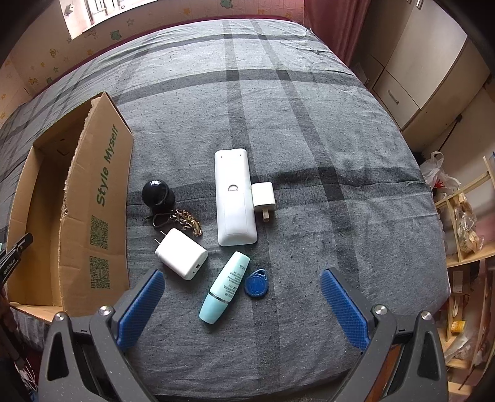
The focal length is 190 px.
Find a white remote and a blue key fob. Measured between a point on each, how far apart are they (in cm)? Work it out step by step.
White remote: pixel (236, 222), depth ≈ 22.1 cm
Blue key fob: pixel (256, 282), depth ≈ 20.9 cm
Offset in the image plane ≈ 7.3 cm
Depth offset = 22.1 - 20.9 = 1.2 cm
Total distance = sqrt(offset in the image plane^2 + depth offset^2) = sqrt(7.3^2 + 1.2^2) = 7.4 cm
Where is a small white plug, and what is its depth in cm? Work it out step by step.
Pixel: (263, 197)
Edge pixels: (261, 182), (266, 221)
Size in pixels = sqrt((266 - 261)^2 + (221 - 182)^2) = 39 px
Physical size ≈ 4.8 cm
Distance = focal length * physical size / size in pixels = 190 * 4.8 / 39 = 23.4 cm
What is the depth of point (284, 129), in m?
0.289
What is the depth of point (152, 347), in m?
0.177
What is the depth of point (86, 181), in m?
0.152
